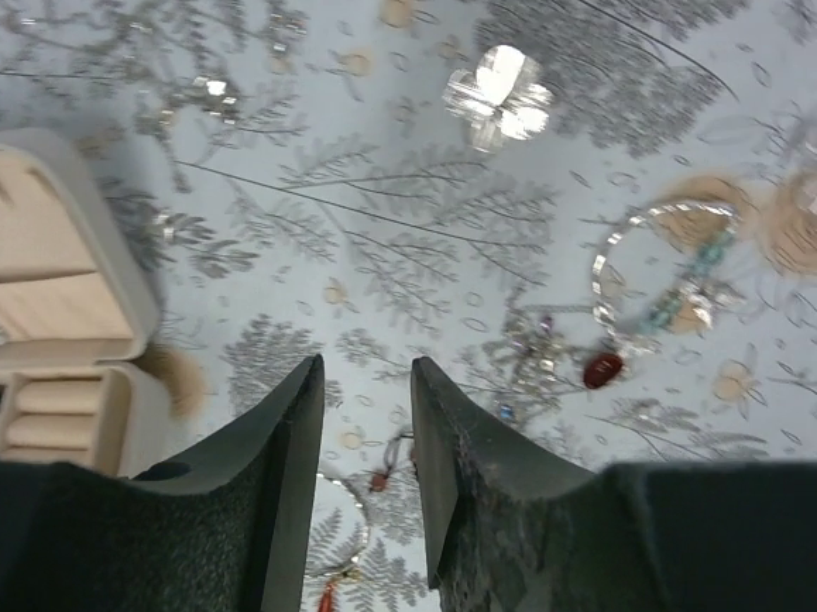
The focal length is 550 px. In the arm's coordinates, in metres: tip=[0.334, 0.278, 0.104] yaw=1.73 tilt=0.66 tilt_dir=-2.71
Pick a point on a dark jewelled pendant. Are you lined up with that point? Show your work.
Dark jewelled pendant: pixel (606, 367)
Where the gripper would land, going straight down: (414, 292)
Error right in the picture ≈ 0.081 m
Error up in the picture ≈ -0.028 m
Picture right, in the arm's axes = (cos(yaw), sin(yaw)) = (cos(1.73), sin(1.73)) = (-0.159, 0.987)
Picture up, in the arm's axes = (-sin(yaw), cos(yaw)) = (-0.987, -0.159)
Move = error right × picture right + error up × picture up = 0.081 × (-0.159, 0.987) + (-0.028) × (-0.987, -0.159) = (0.015, 0.084) m
Goal = tip + move = (0.334, 0.278) + (0.015, 0.084) = (0.349, 0.362) m
Distance to move = √(0.015² + 0.084²) = 0.085 m
Lined up (within 0.02 m)? 0.085 ≥ 0.02, so no
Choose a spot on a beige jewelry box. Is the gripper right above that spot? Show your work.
Beige jewelry box: pixel (9, 205)
Where the gripper would land, going straight down: (414, 292)
Error right in the picture ≈ -0.162 m
Error up in the picture ≈ 0.038 m
Picture right, in the arm's axes = (cos(yaw), sin(yaw)) = (cos(1.73), sin(1.73)) = (-0.159, 0.987)
Picture up, in the arm's axes = (-sin(yaw), cos(yaw)) = (-0.987, -0.159)
Move = error right × picture right + error up × picture up = -0.162 × (-0.159, 0.987) + 0.038 × (-0.987, -0.159) = (-0.012, -0.166) m
Goal = tip + move = (0.334, 0.278) + (-0.012, -0.166) = (0.322, 0.112) m
Distance to move = √((-0.012)² + (-0.166)²) = 0.166 m
Lined up (within 0.02 m)? 0.166 ≥ 0.02, so no
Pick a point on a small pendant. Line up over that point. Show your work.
Small pendant: pixel (326, 607)
Where the gripper would land, going straight down: (414, 292)
Error right in the picture ≈ -0.044 m
Error up in the picture ≈ -0.175 m
Picture right, in the arm's axes = (cos(yaw), sin(yaw)) = (cos(1.73), sin(1.73)) = (-0.159, 0.987)
Picture up, in the arm's axes = (-sin(yaw), cos(yaw)) = (-0.987, -0.159)
Move = error right × picture right + error up × picture up = -0.044 × (-0.159, 0.987) + (-0.175) × (-0.987, -0.159) = (0.180, -0.016) m
Goal = tip + move = (0.334, 0.278) + (0.180, -0.016) = (0.514, 0.262) m
Distance to move = √(0.180² + (-0.016)²) = 0.181 m
Lined up before the move (within 0.02 m)? 0.181 ≥ 0.02, so no
